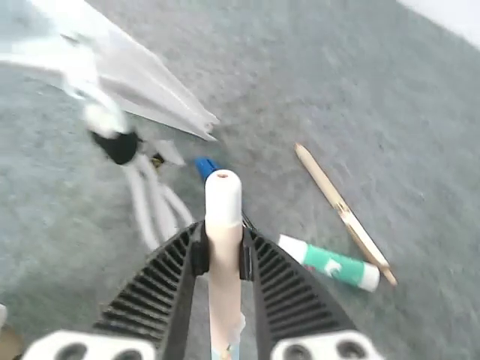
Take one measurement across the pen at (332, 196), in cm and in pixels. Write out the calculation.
Real span: about 14.9 cm
Endpoints: (295, 144), (395, 285)
Span in the image = sqrt((395 - 295)^2 + (285 - 144)^2) = 173 px
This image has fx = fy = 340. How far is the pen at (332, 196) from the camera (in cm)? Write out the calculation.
Depth = focal length * real span / span in the image = 340 * 14.9 / 173 = 29.3 cm
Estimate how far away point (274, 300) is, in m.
0.093
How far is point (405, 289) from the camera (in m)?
0.279
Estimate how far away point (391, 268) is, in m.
0.286
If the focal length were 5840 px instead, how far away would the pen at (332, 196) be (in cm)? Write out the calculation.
Depth = focal length * real span / span in the image = 5840 * 14.9 / 173 = 503.0 cm
